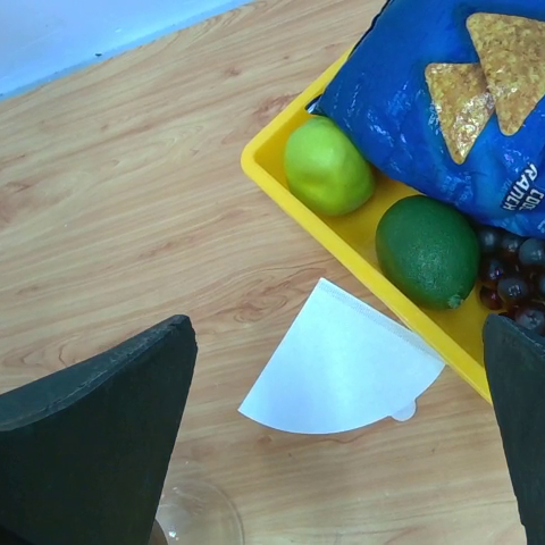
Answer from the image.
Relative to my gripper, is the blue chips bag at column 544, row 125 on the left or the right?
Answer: right
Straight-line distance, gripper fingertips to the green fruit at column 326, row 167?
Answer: 20.8 cm
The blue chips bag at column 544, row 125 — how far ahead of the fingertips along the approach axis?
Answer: 14.2 cm
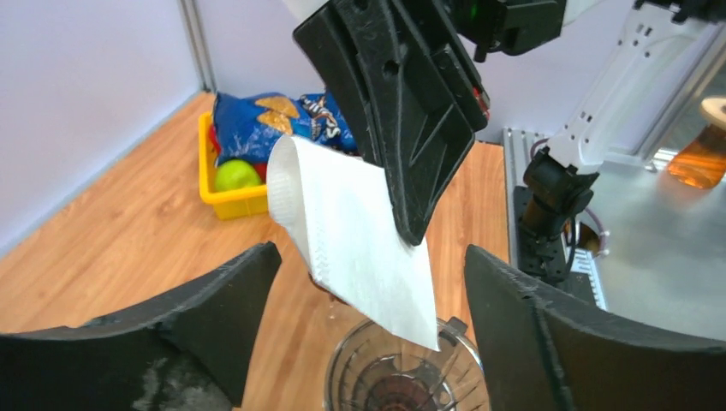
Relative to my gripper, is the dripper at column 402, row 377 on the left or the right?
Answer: right
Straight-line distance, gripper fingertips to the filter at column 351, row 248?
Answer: 1.4 cm
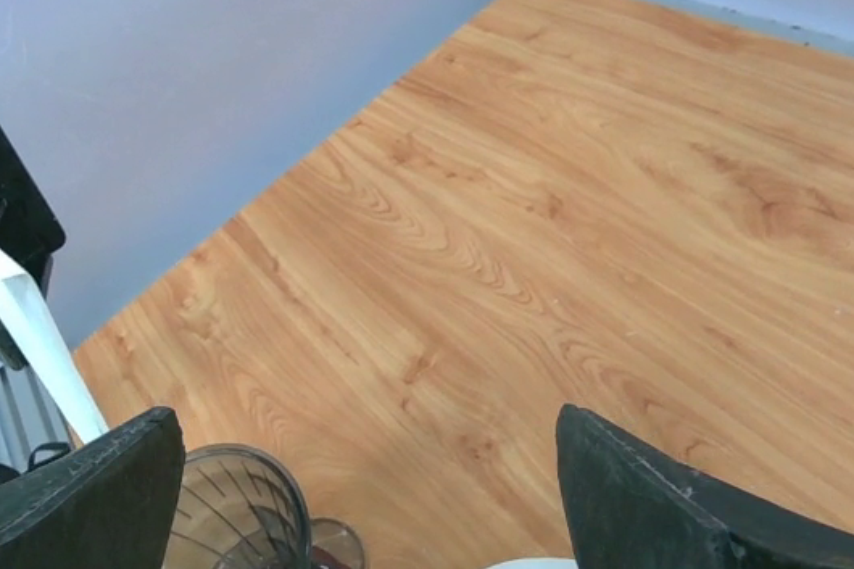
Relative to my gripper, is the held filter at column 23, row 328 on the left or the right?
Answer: left
